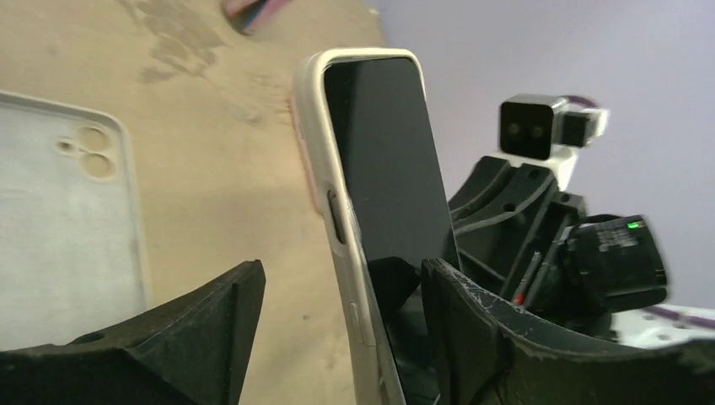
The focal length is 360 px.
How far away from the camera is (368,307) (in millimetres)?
128

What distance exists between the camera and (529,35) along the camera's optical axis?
68.5 centimetres

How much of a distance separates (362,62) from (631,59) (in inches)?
26.99

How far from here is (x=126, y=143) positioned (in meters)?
0.24

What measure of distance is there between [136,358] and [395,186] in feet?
0.34

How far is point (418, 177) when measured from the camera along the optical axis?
160 mm

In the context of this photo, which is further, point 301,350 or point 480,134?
point 480,134

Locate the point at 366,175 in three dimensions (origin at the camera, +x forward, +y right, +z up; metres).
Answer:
(0.131, 0.001, 0.011)

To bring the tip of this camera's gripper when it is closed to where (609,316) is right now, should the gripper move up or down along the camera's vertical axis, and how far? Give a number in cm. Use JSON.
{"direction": "down", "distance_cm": 6.1}

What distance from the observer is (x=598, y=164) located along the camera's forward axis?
63.3cm

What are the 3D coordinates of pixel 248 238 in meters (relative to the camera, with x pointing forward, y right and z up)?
(0.307, -0.097, -0.027)

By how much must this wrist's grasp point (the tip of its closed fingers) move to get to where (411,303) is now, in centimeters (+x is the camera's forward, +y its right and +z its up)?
(-0.1, 2.7, -1.5)

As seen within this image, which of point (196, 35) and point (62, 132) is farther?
point (196, 35)

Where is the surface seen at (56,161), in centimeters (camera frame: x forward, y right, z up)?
(20.4, -17.4, 2.5)

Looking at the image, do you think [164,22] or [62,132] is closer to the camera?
[62,132]

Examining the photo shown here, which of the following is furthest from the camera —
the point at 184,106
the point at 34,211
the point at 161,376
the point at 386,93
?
the point at 184,106

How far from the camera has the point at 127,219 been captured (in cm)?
22.7

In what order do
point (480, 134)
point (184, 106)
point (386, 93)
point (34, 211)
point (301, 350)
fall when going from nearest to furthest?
point (386, 93)
point (34, 211)
point (184, 106)
point (301, 350)
point (480, 134)

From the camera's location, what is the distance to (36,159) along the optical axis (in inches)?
7.72

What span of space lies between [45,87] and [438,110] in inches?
26.81

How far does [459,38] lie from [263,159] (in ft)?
1.93

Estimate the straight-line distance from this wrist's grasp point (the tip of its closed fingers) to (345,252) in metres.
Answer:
0.03

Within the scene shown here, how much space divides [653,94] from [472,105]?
297 millimetres

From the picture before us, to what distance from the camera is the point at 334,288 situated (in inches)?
15.14

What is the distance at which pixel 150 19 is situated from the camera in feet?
0.96

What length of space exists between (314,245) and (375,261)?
0.25 metres

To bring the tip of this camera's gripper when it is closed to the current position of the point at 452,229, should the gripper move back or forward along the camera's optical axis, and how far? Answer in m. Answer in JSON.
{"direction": "forward", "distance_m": 0.032}
